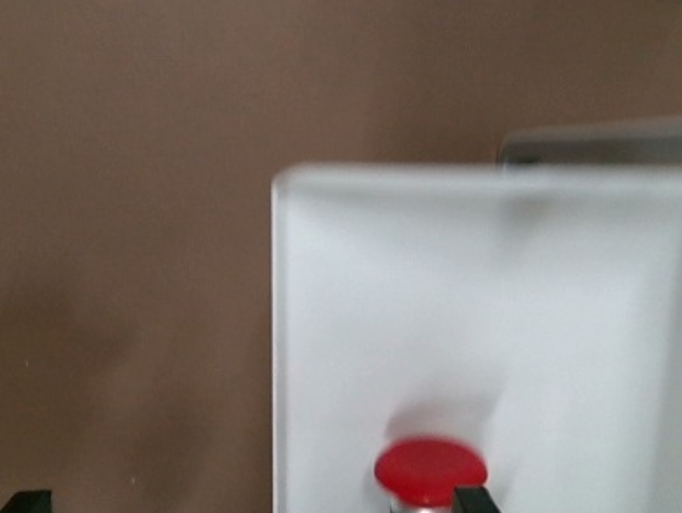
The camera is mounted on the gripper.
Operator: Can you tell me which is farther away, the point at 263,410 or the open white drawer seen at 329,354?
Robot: The point at 263,410.
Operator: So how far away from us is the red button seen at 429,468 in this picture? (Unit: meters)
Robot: Estimated at 0.230 meters.
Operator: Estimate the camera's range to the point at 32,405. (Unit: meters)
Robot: Roughly 0.387 meters from the viewpoint.
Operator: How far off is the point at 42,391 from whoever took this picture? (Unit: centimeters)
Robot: I'd estimate 38.7 centimeters.
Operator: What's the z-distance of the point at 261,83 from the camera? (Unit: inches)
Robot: It's 14.6 inches away.
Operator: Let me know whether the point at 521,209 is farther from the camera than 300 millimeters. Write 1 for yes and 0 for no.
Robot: 0
